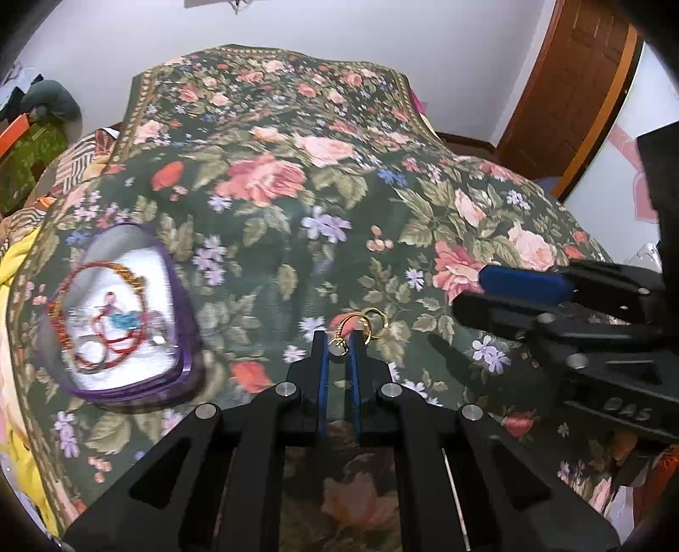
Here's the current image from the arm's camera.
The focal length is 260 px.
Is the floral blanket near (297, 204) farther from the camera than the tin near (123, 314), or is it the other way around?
floral blanket
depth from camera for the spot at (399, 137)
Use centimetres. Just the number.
49.8
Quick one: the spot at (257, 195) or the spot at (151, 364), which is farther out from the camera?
spot at (257, 195)
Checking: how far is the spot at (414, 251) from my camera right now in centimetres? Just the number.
17.1
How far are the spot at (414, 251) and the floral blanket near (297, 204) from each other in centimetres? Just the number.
8.2
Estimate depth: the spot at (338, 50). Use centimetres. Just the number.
100.2
